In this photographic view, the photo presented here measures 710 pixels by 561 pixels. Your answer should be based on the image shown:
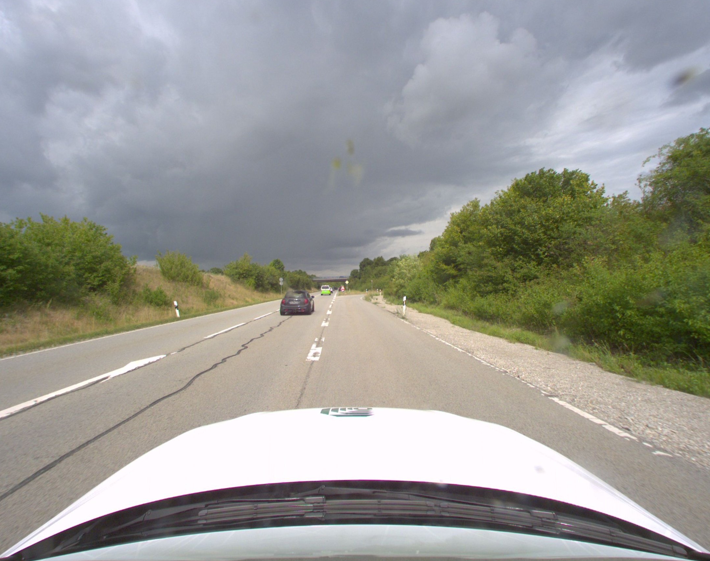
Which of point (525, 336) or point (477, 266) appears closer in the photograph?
point (525, 336)

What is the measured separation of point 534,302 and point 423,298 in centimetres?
1601

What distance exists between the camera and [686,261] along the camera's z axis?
6.57 metres

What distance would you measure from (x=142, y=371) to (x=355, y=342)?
485cm

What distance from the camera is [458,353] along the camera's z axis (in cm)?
703

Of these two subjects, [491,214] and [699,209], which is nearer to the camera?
[699,209]

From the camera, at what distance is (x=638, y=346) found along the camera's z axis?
23.8ft

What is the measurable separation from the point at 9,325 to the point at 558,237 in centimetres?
2198

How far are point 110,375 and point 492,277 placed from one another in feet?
51.6

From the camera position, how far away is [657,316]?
6472mm

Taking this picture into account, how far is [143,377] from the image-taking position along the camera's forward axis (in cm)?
531

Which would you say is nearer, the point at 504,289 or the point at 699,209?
the point at 699,209

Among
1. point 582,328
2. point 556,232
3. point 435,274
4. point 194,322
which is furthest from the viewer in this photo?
point 435,274

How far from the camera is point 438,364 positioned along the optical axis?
6050mm

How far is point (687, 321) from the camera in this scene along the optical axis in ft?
19.0

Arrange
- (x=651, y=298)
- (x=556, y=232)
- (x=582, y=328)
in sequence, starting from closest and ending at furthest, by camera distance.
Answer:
(x=651, y=298) < (x=582, y=328) < (x=556, y=232)

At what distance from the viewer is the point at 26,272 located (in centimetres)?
1352

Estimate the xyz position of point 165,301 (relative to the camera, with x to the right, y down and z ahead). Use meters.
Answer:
(-13.55, 1.52, 22.00)

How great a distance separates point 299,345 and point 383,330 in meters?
3.57

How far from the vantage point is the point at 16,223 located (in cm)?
1662

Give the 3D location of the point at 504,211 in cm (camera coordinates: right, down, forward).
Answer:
(737, -338, 1619)

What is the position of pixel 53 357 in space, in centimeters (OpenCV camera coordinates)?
(-702, 177, 703)

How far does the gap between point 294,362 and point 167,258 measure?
29.2 meters
